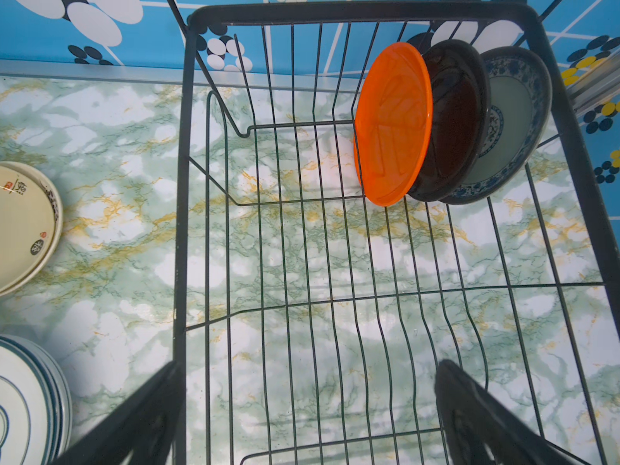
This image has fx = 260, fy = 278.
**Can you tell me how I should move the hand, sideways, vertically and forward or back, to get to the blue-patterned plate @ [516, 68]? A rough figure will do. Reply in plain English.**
0.20 metres to the right, 0.10 metres up and 0.22 metres forward, relative to the hand.

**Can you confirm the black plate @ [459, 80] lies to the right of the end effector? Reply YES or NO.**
YES

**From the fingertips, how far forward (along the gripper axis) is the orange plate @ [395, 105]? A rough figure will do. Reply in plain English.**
0.23 metres.

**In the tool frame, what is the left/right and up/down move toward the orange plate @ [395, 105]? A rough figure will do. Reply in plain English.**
The move is 0.09 metres to the right and 0.07 metres up.

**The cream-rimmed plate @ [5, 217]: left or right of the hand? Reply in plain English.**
It's left for the cream-rimmed plate @ [5, 217].

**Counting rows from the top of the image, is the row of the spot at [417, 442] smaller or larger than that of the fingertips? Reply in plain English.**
The row number is larger for the spot at [417, 442].

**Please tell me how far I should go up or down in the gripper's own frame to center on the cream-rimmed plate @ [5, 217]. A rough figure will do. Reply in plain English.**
The gripper's vertical error to the cream-rimmed plate @ [5, 217], expressed in its own frame, is 0.04 metres down.

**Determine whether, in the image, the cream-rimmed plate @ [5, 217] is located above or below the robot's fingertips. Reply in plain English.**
In the image, the cream-rimmed plate @ [5, 217] is above the robot's fingertips.

